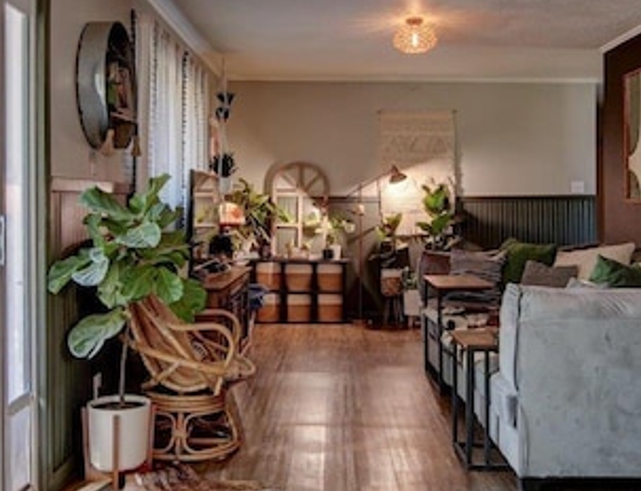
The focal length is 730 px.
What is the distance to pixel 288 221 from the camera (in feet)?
26.7

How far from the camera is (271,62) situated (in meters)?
7.35

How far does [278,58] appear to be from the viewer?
23.3 ft

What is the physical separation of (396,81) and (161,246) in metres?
5.56

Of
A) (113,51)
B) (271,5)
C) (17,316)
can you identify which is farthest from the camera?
(271,5)

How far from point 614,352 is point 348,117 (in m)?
5.50

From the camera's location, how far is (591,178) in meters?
8.47

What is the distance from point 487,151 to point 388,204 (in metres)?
1.31

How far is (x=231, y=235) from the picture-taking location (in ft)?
23.5

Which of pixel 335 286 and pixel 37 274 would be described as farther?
pixel 335 286

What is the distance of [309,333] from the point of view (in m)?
7.22

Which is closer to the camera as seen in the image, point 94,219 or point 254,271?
point 94,219

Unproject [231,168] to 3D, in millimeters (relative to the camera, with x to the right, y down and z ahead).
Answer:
(-944, -827, 7650)

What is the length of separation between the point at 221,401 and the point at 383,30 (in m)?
3.41

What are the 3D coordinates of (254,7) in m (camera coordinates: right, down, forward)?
(-0.47, -1.71, 5.12)

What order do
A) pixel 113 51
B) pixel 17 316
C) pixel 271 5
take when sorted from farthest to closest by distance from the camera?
pixel 271 5 → pixel 113 51 → pixel 17 316

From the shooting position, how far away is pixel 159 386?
12.1 ft

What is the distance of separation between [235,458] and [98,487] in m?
0.67

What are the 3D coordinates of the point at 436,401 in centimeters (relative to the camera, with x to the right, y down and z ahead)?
(74, 99, 474)

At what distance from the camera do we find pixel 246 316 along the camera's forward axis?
5.89m

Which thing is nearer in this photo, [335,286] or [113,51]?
[113,51]

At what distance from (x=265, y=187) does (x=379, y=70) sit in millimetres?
1826

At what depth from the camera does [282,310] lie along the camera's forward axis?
777 centimetres
